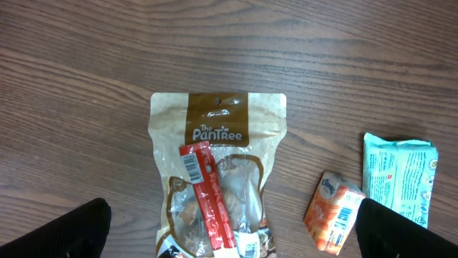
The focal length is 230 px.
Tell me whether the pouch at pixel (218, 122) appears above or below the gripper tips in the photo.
above
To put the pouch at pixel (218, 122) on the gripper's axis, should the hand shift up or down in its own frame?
down
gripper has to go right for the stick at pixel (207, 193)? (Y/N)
N
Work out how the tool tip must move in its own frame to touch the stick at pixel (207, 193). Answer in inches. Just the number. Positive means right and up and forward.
(-0.9, -4.0, 4.9)
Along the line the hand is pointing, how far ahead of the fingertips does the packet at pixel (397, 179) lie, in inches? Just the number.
5.6
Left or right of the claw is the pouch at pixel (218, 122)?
left
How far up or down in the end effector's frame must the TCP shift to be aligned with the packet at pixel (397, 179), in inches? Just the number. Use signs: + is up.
-3.8
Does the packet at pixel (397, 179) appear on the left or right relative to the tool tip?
right
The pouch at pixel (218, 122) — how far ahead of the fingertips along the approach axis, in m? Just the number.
0.165
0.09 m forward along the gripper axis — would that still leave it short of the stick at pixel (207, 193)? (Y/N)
Y
